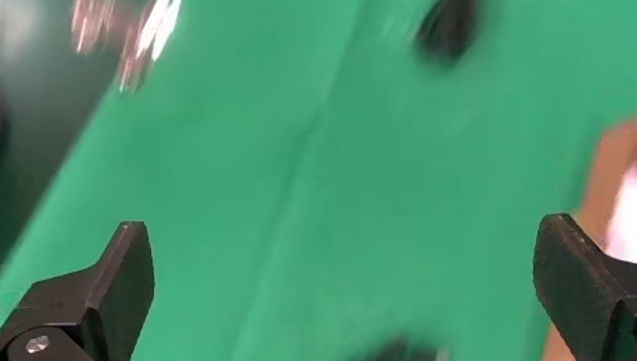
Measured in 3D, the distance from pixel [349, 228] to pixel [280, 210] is 55 millimeters.
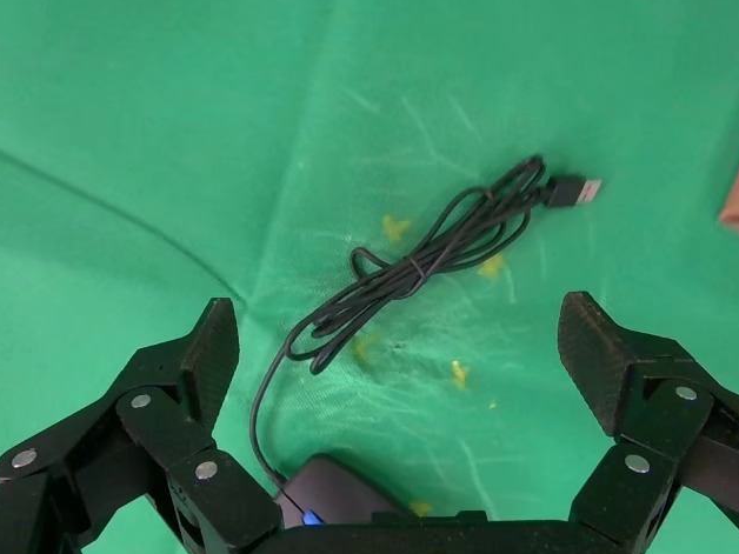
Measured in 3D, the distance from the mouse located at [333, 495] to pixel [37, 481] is 194 millimeters.
